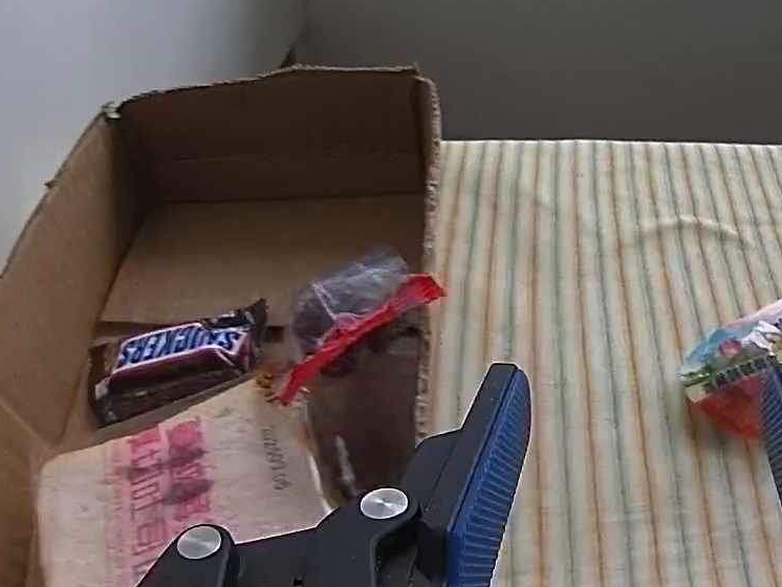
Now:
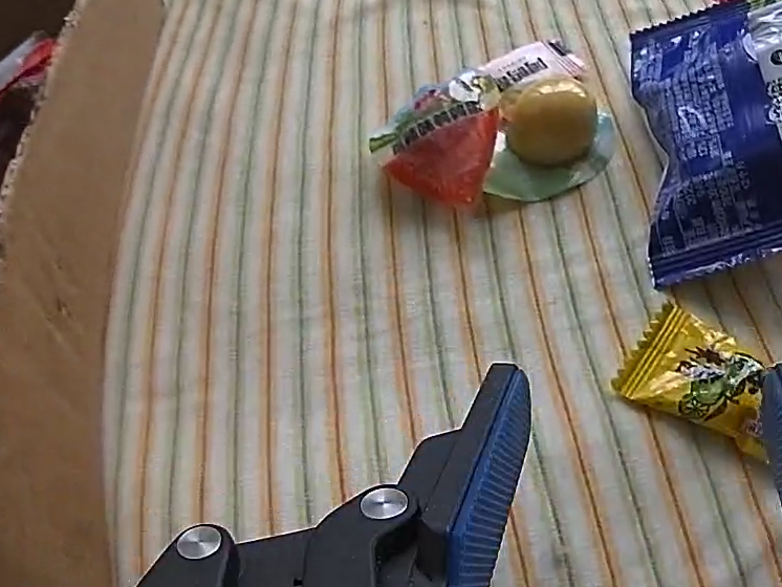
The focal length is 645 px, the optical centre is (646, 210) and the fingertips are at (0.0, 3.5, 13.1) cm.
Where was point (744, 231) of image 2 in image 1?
out of view
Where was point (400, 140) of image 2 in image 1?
[711, 382]
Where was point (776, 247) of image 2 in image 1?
out of view
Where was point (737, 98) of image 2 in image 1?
out of view
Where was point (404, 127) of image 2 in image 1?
[713, 370]
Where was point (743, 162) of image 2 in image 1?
out of view
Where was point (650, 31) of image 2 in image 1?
out of view
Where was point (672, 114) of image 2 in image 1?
out of view
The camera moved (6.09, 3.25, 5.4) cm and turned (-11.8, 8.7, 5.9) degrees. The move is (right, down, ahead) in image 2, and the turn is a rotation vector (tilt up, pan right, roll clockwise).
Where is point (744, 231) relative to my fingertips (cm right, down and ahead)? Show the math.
Match in image 1: out of view, so can't triangulate
Depth ~ 17.1 cm
Right of the camera = (x - centre x) * depth / focal length = (744 - 646) * 17.1 / 645 = 2.6 cm
Down from the camera = (y - centre y) * depth / focal length = (231 - 210) * 17.1 / 645 = 0.6 cm
From the fingertips = (right, down, depth) - fingertips = (2.6, 0.6, 17.1) - (0.0, 3.5, 13.1) = (2.6, -2.9, 4.0) cm
Between the fingers? no
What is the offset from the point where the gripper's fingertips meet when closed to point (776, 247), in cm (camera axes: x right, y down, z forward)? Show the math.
Match in image 1: out of view, so can't triangulate
Depth ~ 16.7 cm
Right of the camera = (x - centre x) * depth / focal length = (776 - 646) * 16.7 / 645 = 3.4 cm
Down from the camera = (y - centre y) * depth / focal length = (247 - 210) * 16.7 / 645 = 1.0 cm
From the fingertips = (right, down, depth) - fingertips = (3.4, 1.0, 16.7) - (0.0, 3.5, 13.1) = (3.4, -2.5, 3.6) cm
Between the fingers? no
